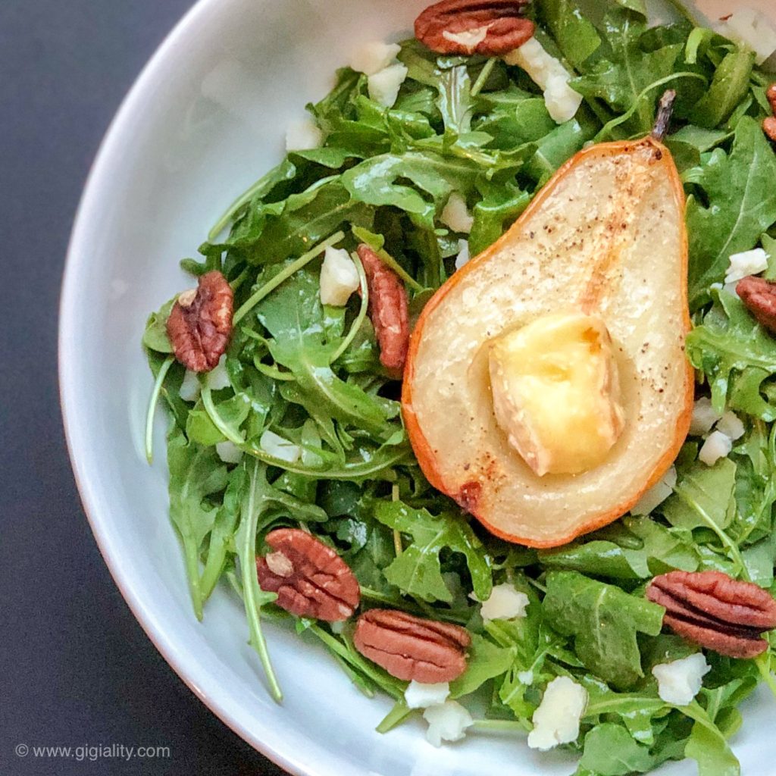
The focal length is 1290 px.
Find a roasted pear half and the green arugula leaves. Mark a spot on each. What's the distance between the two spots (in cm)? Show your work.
Roasted pear half: pixel (560, 354), depth ≈ 27.7 cm
Green arugula leaves: pixel (601, 624), depth ≈ 28.5 cm
Difference in the image plane ≈ 6.0 cm
Depth difference = 28.5 - 27.7 = 0.8 cm
Total distance = √(difference in the image plane² + depth difference²) = √(6.0² + 0.8²) = 6.1 cm
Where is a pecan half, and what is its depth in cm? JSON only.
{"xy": [387, 310], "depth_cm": 28.8}
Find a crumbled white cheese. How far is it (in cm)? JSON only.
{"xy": [548, 79], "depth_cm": 29.7}
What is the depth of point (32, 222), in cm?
34.2
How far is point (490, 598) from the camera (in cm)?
29.2
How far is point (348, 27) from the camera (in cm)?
30.1
